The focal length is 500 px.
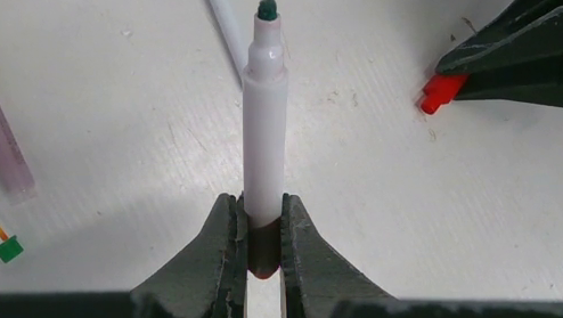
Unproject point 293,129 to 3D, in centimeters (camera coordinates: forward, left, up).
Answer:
(25.3, -0.6, 1.5)

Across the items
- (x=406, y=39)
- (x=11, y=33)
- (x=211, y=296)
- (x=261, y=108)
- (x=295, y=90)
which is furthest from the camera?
(x=406, y=39)

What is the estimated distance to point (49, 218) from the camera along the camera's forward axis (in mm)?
212

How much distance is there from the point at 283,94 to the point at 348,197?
0.170m

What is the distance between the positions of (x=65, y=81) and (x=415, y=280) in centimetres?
20.4

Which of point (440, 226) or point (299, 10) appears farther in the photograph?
point (440, 226)

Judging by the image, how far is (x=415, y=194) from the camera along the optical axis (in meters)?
0.276

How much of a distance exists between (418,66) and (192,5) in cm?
13.1

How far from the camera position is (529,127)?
0.307 meters

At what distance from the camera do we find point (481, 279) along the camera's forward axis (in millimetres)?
288

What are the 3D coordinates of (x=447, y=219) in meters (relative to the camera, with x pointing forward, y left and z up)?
(0.282, -0.094, -0.034)

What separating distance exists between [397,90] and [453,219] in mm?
80

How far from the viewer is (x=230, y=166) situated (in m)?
0.241

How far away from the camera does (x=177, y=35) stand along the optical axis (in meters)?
0.235

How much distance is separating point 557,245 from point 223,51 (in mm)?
236

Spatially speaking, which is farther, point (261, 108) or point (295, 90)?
point (295, 90)

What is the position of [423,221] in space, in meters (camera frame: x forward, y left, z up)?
(0.277, -0.078, -0.035)

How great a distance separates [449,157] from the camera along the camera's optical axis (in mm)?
285

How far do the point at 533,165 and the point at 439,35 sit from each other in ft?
0.331

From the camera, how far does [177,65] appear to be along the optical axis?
0.234 m

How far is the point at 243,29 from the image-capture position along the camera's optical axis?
0.246m

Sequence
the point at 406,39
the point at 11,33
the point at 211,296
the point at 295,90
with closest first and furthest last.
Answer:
1. the point at 211,296
2. the point at 11,33
3. the point at 295,90
4. the point at 406,39

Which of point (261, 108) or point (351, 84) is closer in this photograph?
point (261, 108)
